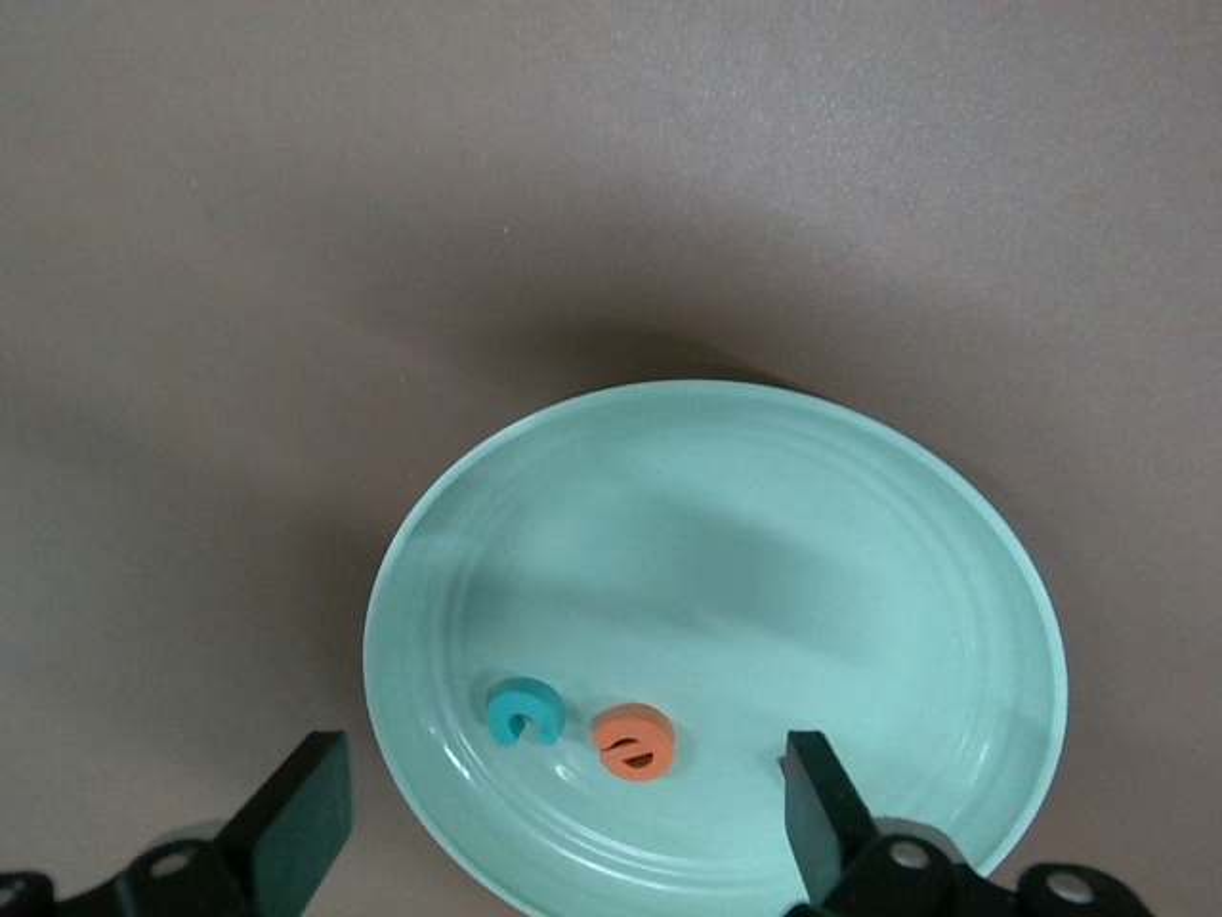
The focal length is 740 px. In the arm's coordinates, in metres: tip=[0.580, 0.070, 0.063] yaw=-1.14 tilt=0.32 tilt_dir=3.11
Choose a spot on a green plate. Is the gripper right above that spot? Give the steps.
Green plate: at (739, 558)
Going straight down, the gripper lands at: (613, 590)
Gap right in the image ≈ 0.038 m
Gap up in the image ≈ 0.012 m
Image right, in the arm's axes = (cos(yaw), sin(yaw)) = (cos(-1.14), sin(-1.14)) = (0.418, -0.909)
Image up, in the arm's axes = (-sin(yaw), cos(yaw)) = (0.909, 0.418)
Move = gap right · image right + gap up · image up = 0.038 · (0.418, -0.909) + 0.012 · (0.909, 0.418) = (0.027, -0.030) m
New position = tip + move = (0.580, 0.070) + (0.027, -0.030) = (0.607, 0.040) m
Distance to move = √(0.027² + (-0.030)²) = 0.040 m
Lined up (within 0.02 m)? 0.040 ≥ 0.02, so no
